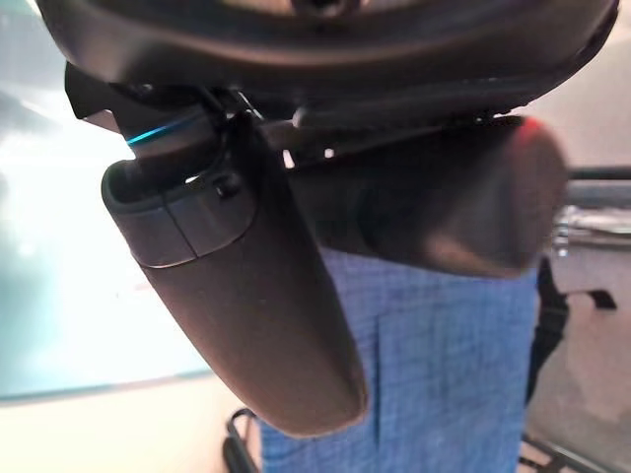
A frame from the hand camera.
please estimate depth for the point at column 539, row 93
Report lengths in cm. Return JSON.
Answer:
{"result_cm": 5.4}
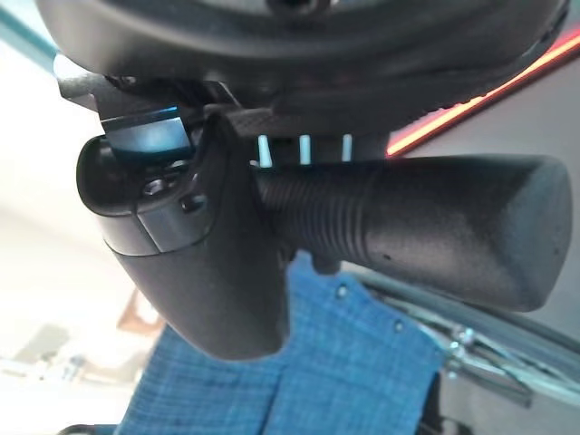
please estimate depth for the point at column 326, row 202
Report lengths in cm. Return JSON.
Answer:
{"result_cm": 6.9}
